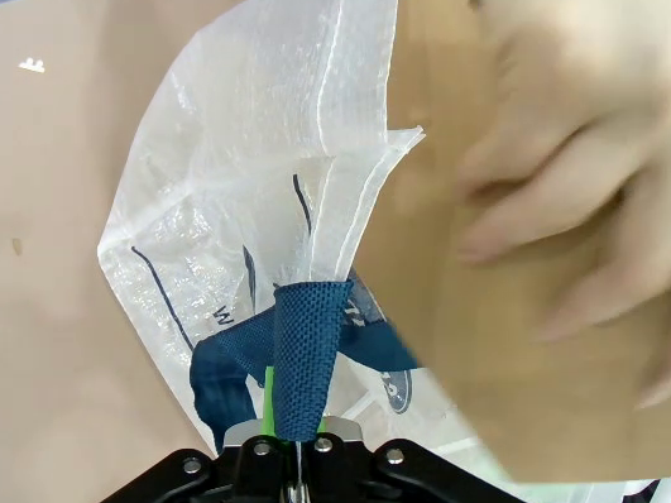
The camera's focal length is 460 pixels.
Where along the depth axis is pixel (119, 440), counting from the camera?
I'd say 29.9 centimeters.
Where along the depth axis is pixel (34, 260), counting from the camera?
I'd say 27.4 centimeters.
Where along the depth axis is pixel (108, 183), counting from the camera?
I'd say 30.5 centimeters.
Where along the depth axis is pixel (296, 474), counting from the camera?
I'd say 10.4 centimeters.
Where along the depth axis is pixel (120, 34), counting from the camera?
I'd say 30.9 centimeters.
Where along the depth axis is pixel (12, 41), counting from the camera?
I'd say 26.1 centimeters.
